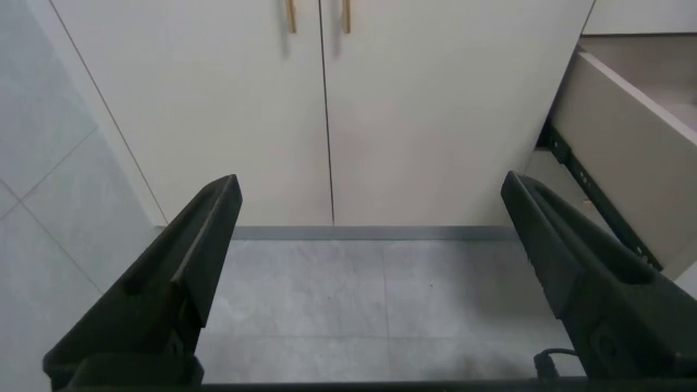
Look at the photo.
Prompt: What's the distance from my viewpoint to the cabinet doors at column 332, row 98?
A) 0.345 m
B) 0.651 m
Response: B

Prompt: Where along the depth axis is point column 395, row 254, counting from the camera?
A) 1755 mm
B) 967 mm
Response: B

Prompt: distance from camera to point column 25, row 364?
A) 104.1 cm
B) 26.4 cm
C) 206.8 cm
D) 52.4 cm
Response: D

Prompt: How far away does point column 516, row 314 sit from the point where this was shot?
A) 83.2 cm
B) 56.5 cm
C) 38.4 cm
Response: A

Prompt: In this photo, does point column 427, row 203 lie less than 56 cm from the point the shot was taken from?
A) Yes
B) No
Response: B

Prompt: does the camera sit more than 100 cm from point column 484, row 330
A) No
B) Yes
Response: A

